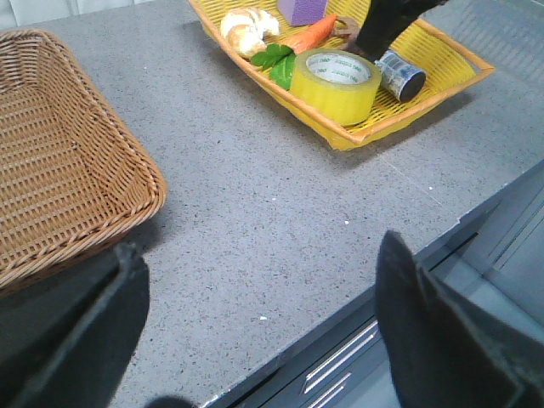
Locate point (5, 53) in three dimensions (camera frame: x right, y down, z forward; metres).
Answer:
(-0.316, -0.156, 0.496)

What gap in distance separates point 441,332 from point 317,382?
60.3cm

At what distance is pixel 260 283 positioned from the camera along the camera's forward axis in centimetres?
37.5

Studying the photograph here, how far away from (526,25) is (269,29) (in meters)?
0.526

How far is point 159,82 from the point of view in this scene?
57.7 centimetres

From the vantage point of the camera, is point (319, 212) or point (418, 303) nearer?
point (418, 303)

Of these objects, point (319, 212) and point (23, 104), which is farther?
point (23, 104)

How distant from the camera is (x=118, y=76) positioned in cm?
57.7

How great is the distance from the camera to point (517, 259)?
1137 millimetres

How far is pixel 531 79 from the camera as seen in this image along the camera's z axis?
2.182ft

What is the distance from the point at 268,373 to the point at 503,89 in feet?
1.805

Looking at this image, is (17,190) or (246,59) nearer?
(17,190)

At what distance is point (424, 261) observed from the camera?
1.423 ft

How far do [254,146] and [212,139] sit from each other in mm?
52

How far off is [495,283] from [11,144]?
1.257 meters

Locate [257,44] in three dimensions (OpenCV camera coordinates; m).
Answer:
(-0.022, -0.196, 0.583)

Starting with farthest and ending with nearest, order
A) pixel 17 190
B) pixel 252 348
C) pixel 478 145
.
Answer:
pixel 478 145
pixel 17 190
pixel 252 348

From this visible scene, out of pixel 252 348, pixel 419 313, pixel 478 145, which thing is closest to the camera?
pixel 419 313

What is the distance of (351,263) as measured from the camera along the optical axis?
0.397 m

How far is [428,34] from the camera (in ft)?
2.019

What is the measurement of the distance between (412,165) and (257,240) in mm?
220

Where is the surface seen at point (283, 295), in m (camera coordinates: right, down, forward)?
(0.009, 0.097, 0.368)

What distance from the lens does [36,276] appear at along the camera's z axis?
1.066 feet
